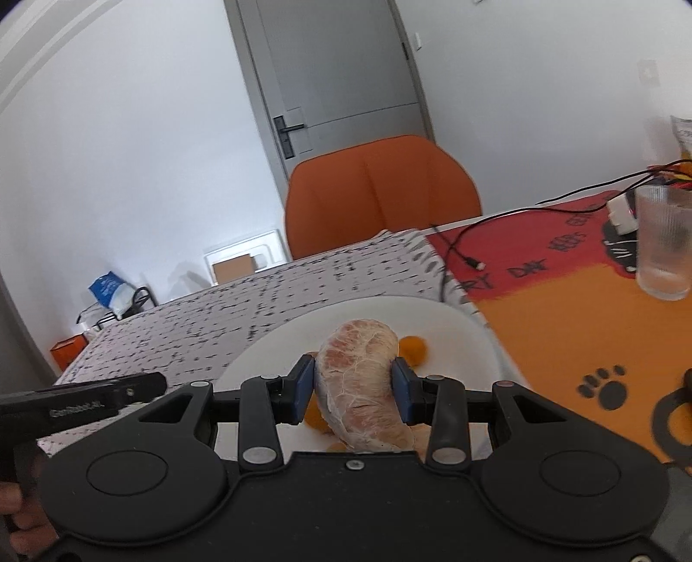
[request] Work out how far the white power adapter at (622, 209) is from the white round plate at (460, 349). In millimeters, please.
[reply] 350
